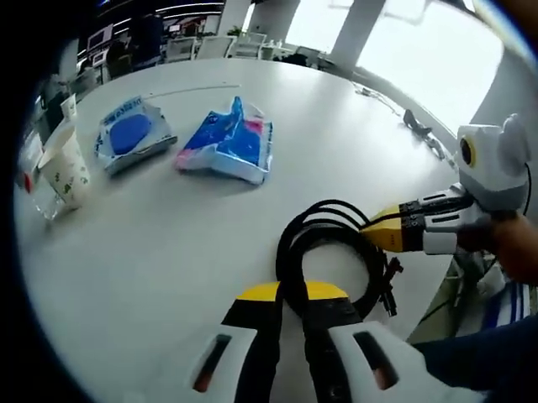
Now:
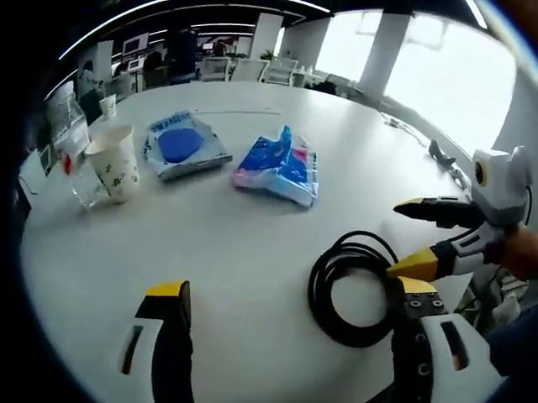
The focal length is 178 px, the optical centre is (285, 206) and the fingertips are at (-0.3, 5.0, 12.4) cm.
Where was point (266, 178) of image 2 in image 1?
[207, 157]
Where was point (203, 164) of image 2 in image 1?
[147, 151]
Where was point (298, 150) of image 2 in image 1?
[252, 121]
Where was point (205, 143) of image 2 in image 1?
[153, 128]
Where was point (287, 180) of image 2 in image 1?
[230, 155]
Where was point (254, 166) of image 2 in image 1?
[200, 144]
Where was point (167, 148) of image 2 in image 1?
[116, 139]
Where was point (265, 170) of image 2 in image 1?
[204, 148]
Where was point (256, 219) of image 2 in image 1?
[203, 203]
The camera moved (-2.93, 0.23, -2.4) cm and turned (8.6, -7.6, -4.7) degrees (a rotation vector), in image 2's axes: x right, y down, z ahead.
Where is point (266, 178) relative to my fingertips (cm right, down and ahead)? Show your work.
In image 1: (207, 157)
Lens distortion: too large to triangulate
Estimated depth ~ 19.3 cm
Right of the camera = (x - centre x) * depth / focal length = (266 - 285) * 19.3 / 178 = -2.1 cm
Down from the camera = (y - centre y) * depth / focal length = (178 - 206) * 19.3 / 178 = -3.0 cm
Offset = (right, down, depth) - fingertips = (-2.1, -3.0, 19.3) - (-0.3, 5.0, 12.4) = (-1.8, -8.0, 6.9) cm
Would closing now pinch that exact spot? no
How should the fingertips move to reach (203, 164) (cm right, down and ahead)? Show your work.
In image 1: (147, 151)
Lens distortion: too large to triangulate
Estimated depth ~ 21.0 cm
Right of the camera ~ -10.6 cm
Down from the camera ~ -5.4 cm
Offset = (right, down, depth) - fingertips = (-10.6, -5.4, 21.0) - (-0.3, 5.0, 12.4) = (-10.3, -10.4, 8.6) cm
Would closing now pinch that exact spot? no
